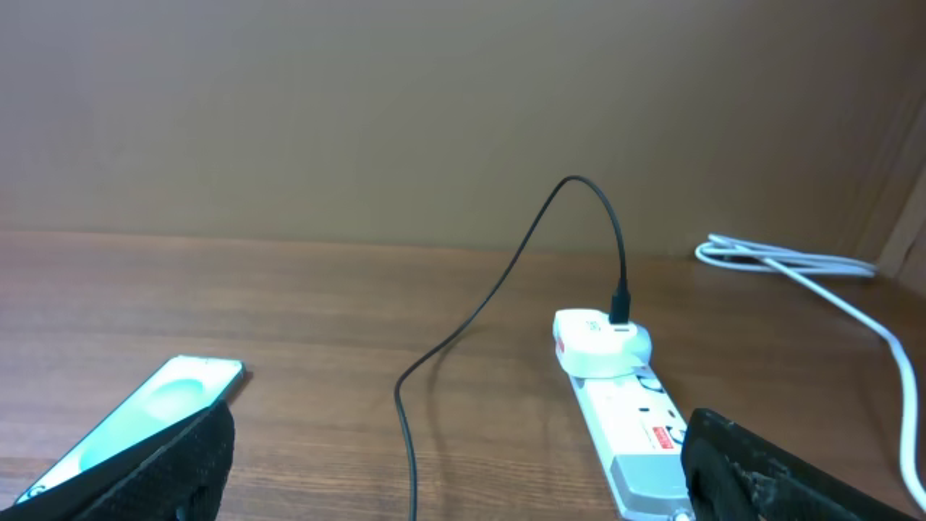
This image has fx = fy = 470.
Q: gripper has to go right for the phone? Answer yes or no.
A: No
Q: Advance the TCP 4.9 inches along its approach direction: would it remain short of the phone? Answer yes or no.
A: Yes
